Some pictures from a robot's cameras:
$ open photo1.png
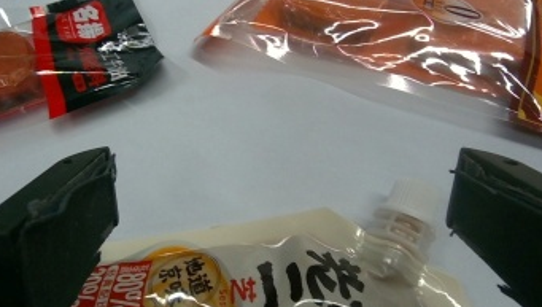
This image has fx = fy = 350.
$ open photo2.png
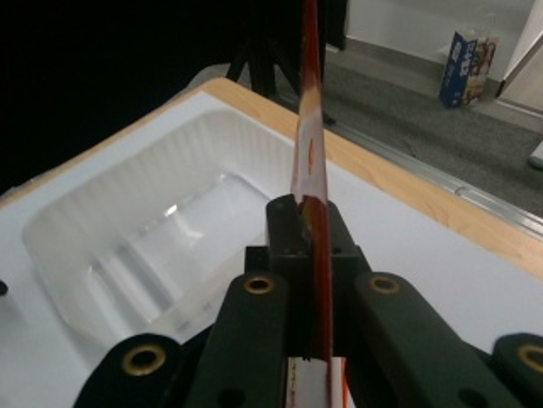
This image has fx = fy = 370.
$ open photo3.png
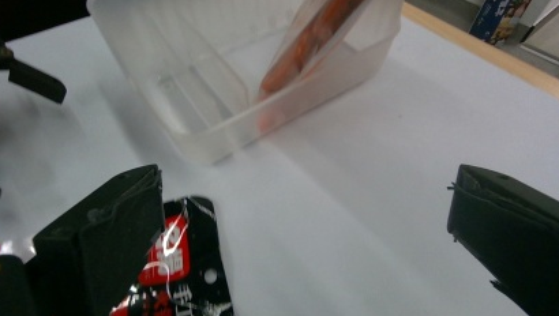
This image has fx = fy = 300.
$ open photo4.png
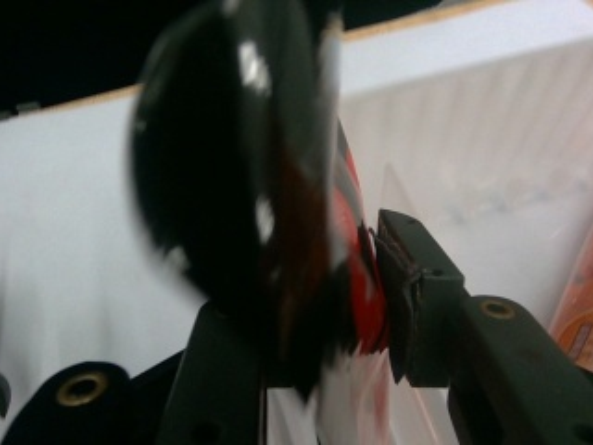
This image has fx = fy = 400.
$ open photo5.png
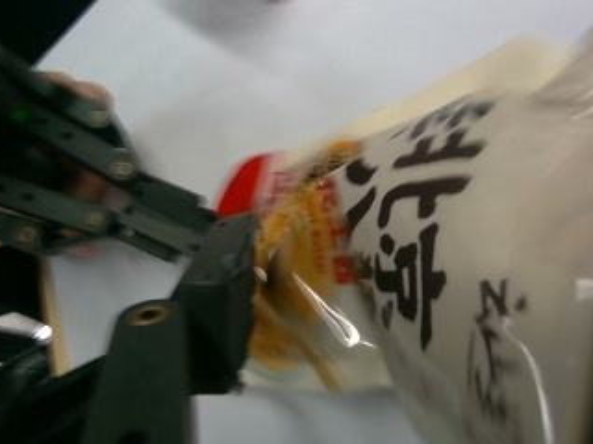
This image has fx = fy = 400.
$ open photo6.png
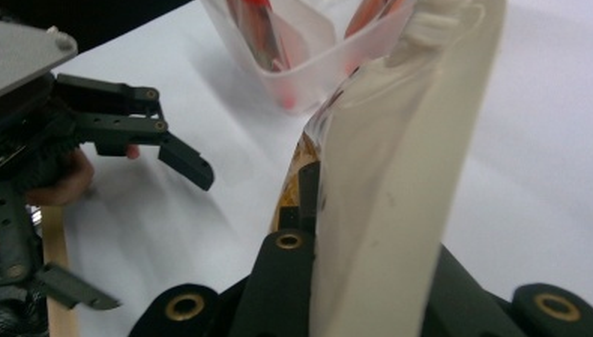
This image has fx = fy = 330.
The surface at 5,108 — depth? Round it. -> 6 in
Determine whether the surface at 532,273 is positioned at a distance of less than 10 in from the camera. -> yes
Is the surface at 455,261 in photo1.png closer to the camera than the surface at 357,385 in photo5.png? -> no
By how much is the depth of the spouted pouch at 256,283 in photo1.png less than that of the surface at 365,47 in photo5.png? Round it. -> 2 in
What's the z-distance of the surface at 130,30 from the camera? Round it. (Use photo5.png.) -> 13 in
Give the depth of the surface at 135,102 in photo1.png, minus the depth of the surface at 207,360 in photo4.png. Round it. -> 5 in
